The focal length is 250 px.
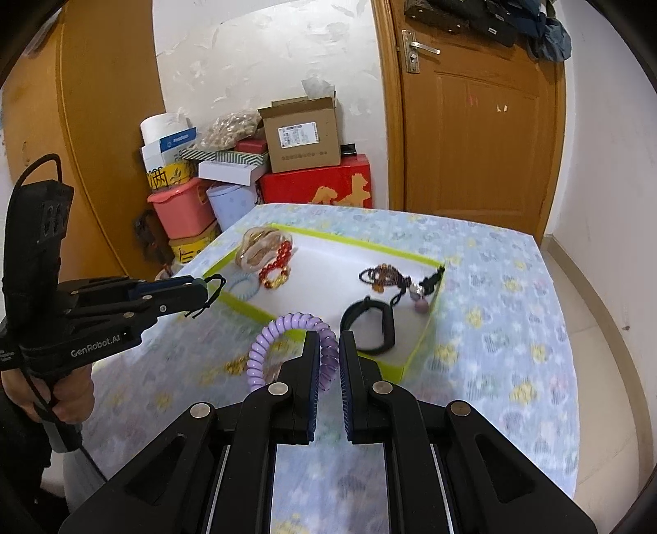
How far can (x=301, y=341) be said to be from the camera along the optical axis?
0.850 ft

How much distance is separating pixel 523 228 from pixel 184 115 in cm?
172.8

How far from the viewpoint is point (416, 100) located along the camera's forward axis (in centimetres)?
72.1

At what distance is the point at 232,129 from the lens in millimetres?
676

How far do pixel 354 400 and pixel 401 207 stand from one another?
1.078 metres

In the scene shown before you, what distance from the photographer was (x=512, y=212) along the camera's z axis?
96.2 centimetres

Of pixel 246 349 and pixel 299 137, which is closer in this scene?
pixel 246 349

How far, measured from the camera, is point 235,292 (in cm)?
32.8

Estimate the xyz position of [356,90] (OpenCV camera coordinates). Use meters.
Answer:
(0.109, -0.692, 0.759)

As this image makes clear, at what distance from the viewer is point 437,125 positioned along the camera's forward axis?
0.775m

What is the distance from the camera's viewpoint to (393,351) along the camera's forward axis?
0.232 metres

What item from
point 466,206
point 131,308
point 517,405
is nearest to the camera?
point 131,308

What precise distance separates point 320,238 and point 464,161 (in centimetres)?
86.2

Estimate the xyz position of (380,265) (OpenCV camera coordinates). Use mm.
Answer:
(66, -13, 314)

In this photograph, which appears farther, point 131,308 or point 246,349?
point 246,349

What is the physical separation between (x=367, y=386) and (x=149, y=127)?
1066mm

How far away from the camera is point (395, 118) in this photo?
800 millimetres

